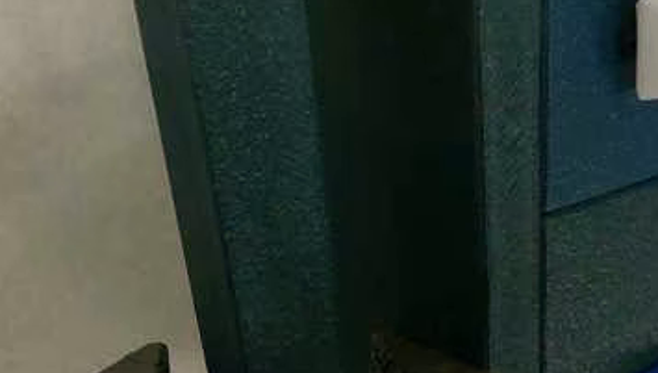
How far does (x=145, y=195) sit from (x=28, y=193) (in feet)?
0.09

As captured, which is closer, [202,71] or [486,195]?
[202,71]

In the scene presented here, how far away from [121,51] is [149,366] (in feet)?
0.24

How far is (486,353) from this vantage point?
0.13 metres

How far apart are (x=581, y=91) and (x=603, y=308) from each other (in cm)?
3.7

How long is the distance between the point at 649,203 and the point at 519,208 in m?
0.02

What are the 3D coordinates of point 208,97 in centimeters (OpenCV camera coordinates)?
(-1.4, -1.0, 9.5)

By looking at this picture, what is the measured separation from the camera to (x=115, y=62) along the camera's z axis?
6.53 inches

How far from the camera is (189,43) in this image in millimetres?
92

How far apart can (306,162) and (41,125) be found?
0.08 metres

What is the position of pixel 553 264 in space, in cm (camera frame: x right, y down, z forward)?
(3.3, 1.2, 12.6)

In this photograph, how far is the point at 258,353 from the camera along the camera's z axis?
107 millimetres

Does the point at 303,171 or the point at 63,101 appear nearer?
the point at 303,171

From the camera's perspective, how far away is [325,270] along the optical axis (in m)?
0.11

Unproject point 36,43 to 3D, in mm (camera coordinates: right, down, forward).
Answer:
(-59, -29, 157)

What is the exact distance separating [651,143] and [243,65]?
0.217 feet

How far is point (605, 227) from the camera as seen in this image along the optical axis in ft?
0.42

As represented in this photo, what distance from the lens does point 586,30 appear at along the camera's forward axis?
0.379 feet

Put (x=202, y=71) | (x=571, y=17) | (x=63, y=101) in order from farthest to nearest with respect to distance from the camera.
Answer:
(x=63, y=101), (x=571, y=17), (x=202, y=71)

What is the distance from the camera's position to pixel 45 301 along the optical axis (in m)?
0.17

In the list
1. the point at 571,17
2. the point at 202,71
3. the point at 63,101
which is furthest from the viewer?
the point at 63,101

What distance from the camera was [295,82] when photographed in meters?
0.10
